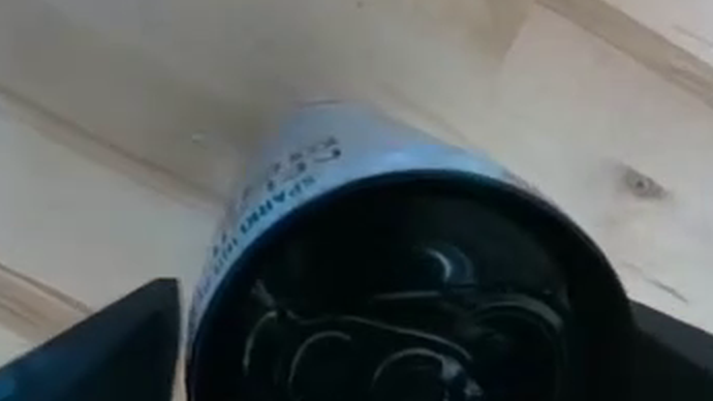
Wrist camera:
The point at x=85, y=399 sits 6.9 centimeters from the camera.
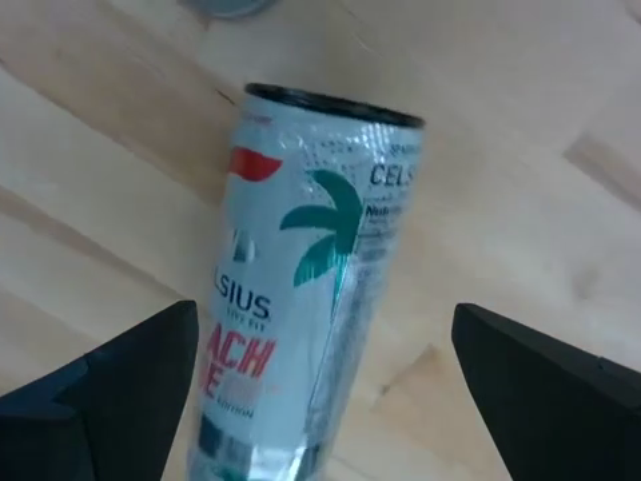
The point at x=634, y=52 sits 15.0 centimeters from the camera.
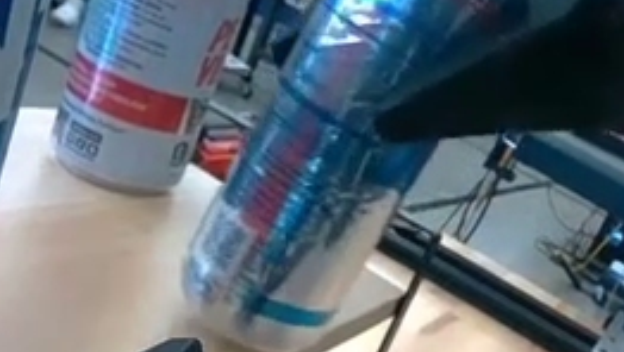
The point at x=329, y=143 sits 22.4 centimeters from the camera.
